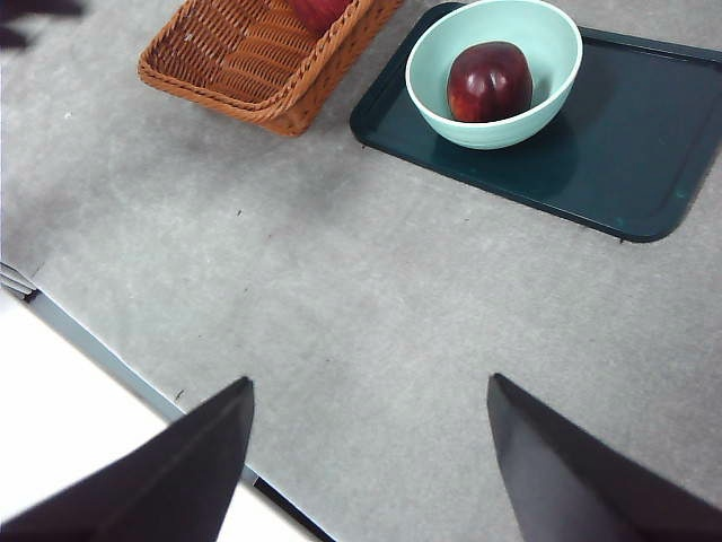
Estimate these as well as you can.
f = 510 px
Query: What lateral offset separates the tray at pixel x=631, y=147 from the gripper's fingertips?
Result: right 18.2cm
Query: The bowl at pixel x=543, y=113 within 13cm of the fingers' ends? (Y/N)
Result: N
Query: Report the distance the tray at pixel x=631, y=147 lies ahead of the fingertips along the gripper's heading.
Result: 25.9cm
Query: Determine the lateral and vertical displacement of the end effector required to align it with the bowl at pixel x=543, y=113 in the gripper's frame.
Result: right 11.3cm, up 4.7cm
